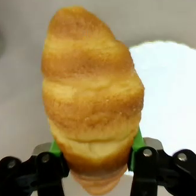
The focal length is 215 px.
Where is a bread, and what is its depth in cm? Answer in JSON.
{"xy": [91, 92], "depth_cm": 10.2}
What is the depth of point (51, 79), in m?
0.11
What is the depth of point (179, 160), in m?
0.09
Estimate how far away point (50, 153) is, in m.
0.11
